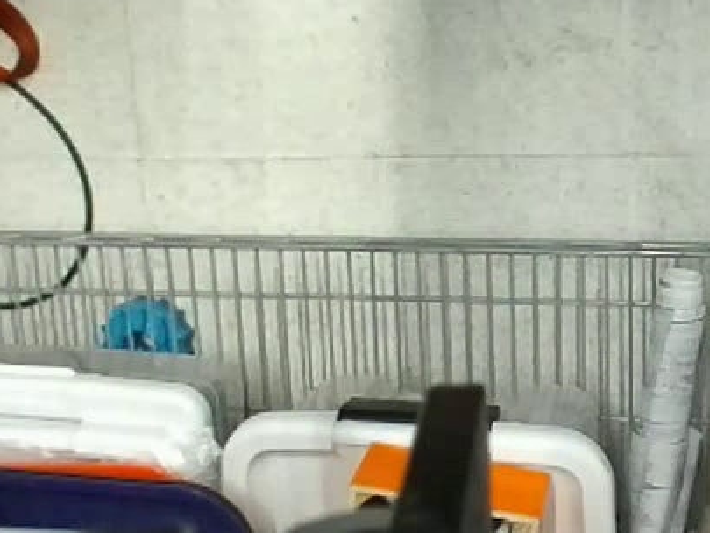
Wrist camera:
Say the depth of the point at <23, 120>.
A: 131 centimeters B: 85 centimeters
Answer: A
How far is the point at <547, 14> from where the picture was taken?
A: 58 centimeters B: 29 centimeters C: 115 centimeters D: 227 centimeters
Answer: C
What is the distance between the camera and the point at <461, 174>?
A: 120 centimeters B: 65 centimeters
Answer: A
Distance from camera: which is greater, the point at <693, 367> or the point at <372, 188>?
A: the point at <372, 188> B: the point at <693, 367>
Answer: A
the depth at the point at <14, 346>?
A: 230 centimeters B: 135 centimeters
Answer: B
Any idea how far the point at <372, 188> is from the point at <358, 95>?
A: 9 centimeters B: 6 centimeters
Answer: A
In three-dimensional space, how far apart are the point at <14, 346> and the point at <547, 14>?
A: 42 centimeters B: 61 centimeters C: 20 centimeters D: 29 centimeters
Answer: B
